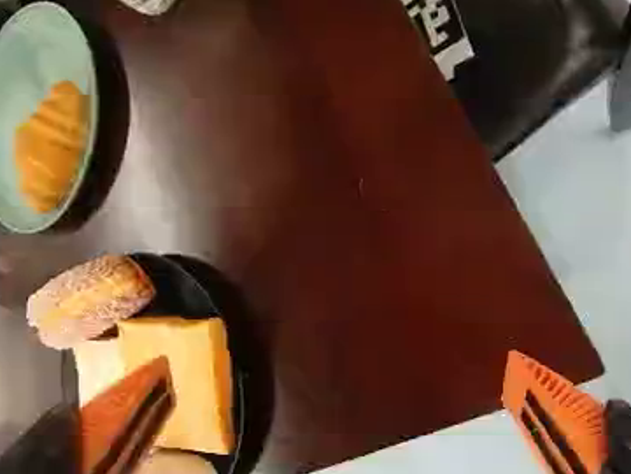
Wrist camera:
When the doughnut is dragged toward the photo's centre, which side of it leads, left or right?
Right.
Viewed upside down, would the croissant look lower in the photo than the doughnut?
Yes.
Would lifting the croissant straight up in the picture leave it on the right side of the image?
No.
